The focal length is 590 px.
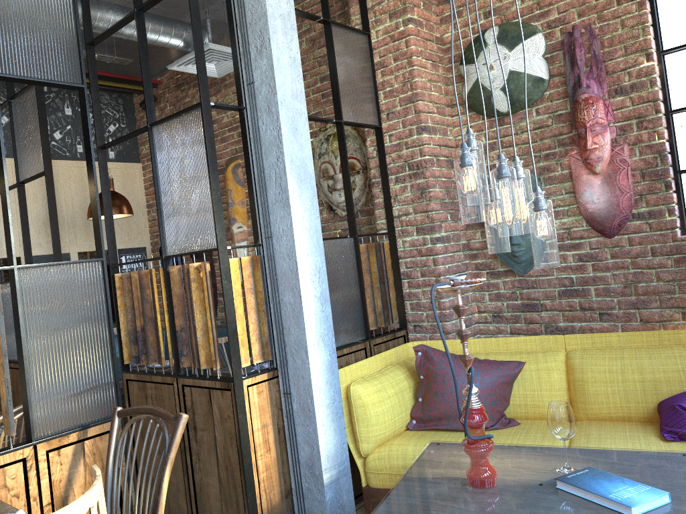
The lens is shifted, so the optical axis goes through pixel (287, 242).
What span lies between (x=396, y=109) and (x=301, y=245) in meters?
1.38

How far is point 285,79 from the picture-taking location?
8.99 feet

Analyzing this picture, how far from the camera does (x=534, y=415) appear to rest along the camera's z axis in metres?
3.00

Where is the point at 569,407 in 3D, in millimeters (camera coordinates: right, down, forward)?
(952, 558, 1989)

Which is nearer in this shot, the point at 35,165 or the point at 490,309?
the point at 490,309

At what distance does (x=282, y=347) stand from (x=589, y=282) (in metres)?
1.77

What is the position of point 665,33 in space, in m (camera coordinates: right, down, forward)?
(1.94, -1.07, 3.04)

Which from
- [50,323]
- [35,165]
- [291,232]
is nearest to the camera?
[50,323]

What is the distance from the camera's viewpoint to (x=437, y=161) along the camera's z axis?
3.54 m

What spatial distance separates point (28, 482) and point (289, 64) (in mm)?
2020

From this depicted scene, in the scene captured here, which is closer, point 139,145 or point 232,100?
point 232,100

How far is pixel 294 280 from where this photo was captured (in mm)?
2687

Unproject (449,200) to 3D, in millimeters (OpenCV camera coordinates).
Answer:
(995, -254, 3623)

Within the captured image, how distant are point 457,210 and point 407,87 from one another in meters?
0.82

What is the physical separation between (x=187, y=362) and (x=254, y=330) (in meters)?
0.40

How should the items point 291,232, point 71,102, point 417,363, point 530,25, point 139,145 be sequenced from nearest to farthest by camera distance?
point 291,232, point 417,363, point 530,25, point 71,102, point 139,145

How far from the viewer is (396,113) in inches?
142

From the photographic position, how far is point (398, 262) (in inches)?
144

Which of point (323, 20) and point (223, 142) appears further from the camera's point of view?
point (223, 142)

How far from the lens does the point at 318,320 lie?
2728mm

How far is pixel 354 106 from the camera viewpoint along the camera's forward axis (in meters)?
3.52

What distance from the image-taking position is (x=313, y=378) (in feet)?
8.74

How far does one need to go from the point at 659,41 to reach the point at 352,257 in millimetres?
1924
